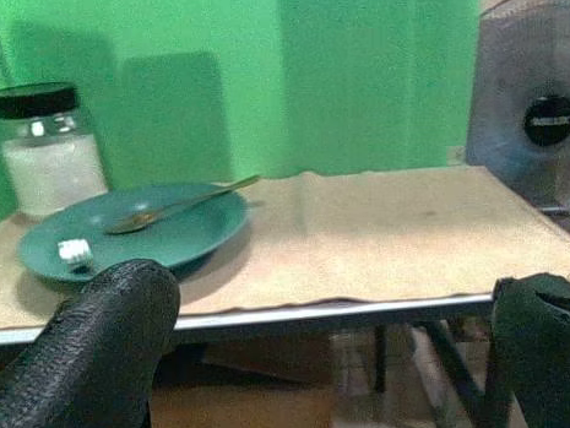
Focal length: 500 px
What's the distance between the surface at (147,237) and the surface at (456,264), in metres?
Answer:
About 0.314 m.
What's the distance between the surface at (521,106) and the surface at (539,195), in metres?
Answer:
About 0.188 m.
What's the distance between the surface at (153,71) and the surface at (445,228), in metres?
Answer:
About 0.404 m.
